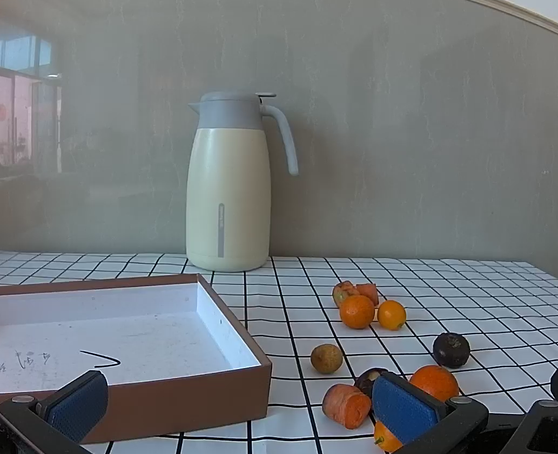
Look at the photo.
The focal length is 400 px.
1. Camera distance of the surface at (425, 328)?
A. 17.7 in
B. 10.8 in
A.
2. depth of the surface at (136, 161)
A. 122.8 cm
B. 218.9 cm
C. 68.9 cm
C.
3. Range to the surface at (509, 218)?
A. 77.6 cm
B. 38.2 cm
A.
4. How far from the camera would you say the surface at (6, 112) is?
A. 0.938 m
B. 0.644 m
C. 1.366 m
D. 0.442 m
B.
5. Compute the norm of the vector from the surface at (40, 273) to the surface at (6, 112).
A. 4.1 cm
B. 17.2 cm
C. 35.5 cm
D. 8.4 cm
C.
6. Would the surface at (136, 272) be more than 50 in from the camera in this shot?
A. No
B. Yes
A.
